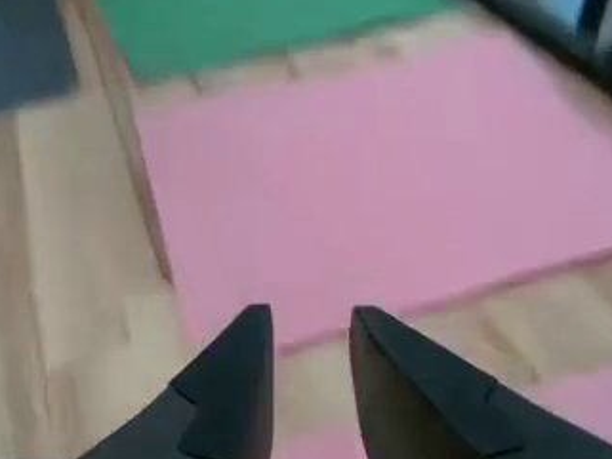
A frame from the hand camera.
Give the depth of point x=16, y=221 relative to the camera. 37.6 centimetres.
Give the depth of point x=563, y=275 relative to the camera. 34.1 centimetres.
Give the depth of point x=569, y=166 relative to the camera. 40.3 centimetres.
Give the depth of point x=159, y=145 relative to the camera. 42.8 centimetres.
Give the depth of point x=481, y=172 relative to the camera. 40.0 centimetres.
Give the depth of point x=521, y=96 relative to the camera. 45.9 centimetres.
